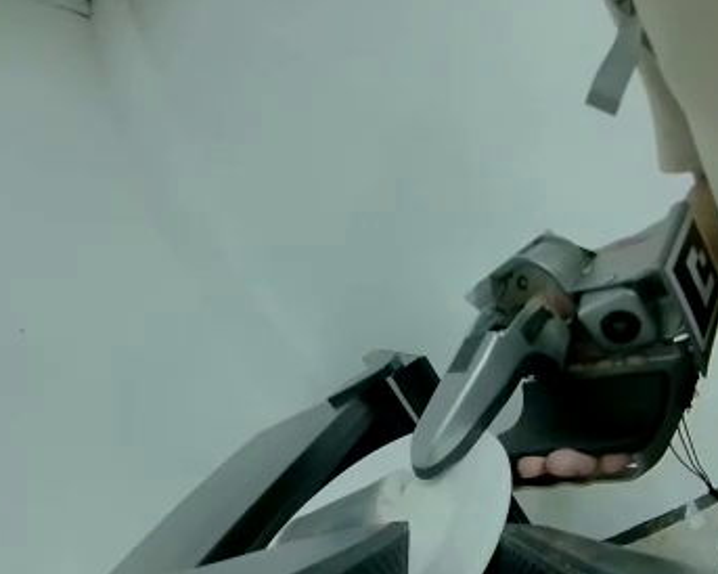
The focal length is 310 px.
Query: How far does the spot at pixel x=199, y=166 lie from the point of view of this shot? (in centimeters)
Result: I'd say 84.1cm.
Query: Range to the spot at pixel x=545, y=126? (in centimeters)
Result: Approximately 60.3cm.
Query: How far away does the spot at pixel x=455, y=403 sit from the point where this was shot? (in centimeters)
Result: Depth: 13.5cm.
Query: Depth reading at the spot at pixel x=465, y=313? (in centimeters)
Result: Around 67.0cm.
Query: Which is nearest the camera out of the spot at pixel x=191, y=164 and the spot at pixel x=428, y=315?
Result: The spot at pixel x=428, y=315 is closer.
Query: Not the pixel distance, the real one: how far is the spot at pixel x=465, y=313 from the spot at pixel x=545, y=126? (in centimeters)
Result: Around 44.9cm.
